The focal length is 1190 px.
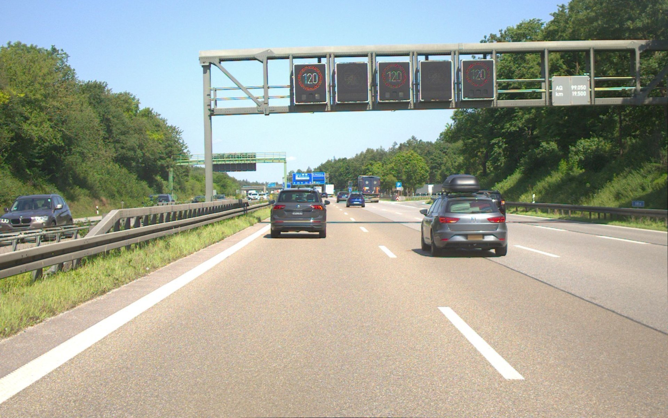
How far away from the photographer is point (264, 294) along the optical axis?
17.3 m

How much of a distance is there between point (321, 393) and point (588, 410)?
203cm

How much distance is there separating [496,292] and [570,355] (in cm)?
648

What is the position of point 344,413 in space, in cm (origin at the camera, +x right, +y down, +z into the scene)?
(9, 142, 815)

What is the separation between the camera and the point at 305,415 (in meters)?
8.06

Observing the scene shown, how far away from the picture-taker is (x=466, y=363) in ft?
34.3

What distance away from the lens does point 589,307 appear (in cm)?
1532

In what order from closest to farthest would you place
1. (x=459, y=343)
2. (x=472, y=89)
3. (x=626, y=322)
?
1. (x=459, y=343)
2. (x=626, y=322)
3. (x=472, y=89)

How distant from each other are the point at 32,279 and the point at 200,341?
5.60m

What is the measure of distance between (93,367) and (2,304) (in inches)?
107

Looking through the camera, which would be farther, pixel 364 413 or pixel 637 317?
pixel 637 317

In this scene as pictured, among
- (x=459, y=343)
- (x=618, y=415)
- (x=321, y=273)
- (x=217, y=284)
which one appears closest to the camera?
(x=618, y=415)

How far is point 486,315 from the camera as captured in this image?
1443cm

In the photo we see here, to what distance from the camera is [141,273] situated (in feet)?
64.8

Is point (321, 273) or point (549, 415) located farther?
point (321, 273)

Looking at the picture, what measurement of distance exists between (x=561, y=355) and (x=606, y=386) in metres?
1.77

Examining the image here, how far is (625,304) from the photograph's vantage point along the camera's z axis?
15.7 m

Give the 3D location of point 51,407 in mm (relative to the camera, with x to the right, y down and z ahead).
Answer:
(-1960, 1402, 8335)

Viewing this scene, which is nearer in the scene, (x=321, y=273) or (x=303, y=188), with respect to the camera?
(x=321, y=273)

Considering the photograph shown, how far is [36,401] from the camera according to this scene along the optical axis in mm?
8537

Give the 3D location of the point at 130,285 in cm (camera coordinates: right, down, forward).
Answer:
(-312, 125, 1853)

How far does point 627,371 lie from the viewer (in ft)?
33.0

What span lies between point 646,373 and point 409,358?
6.92 feet
